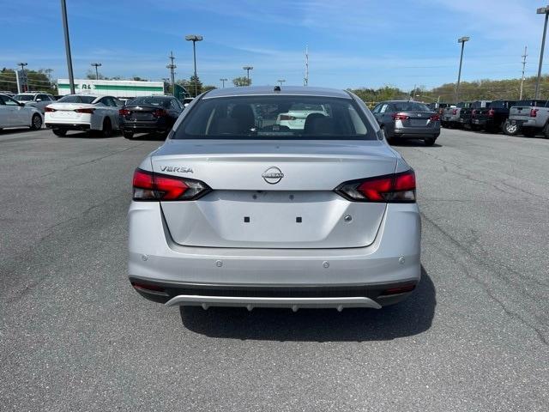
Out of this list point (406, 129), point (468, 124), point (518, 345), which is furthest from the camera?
point (468, 124)

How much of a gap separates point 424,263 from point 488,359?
1.65 meters

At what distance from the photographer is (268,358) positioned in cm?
288

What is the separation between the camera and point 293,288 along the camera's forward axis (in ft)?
8.70

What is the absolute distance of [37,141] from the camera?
15977 mm

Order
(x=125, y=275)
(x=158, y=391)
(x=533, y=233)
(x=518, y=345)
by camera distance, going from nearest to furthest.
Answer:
1. (x=158, y=391)
2. (x=518, y=345)
3. (x=125, y=275)
4. (x=533, y=233)

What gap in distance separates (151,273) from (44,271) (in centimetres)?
194

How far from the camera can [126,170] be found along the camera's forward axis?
391 inches

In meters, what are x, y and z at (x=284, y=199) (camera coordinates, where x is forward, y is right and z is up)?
(2.66, 0.06, 0.04)

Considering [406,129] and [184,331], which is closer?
[184,331]

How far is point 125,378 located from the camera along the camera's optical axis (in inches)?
105

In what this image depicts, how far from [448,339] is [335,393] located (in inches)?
39.8

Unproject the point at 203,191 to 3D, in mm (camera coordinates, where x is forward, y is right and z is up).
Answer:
(2686, -410, 82)

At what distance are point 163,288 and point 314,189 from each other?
3.52 ft

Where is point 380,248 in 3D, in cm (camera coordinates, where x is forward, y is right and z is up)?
(270, 62, -25)

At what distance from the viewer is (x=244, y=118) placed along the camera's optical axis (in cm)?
353

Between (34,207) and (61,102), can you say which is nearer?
(34,207)

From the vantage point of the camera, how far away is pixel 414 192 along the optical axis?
2.88 m

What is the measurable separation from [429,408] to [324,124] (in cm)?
201

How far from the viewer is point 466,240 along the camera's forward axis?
5.25 meters

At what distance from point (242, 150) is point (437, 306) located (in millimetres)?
2007

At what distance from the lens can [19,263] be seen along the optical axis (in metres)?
4.35

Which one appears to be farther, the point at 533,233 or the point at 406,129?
the point at 406,129
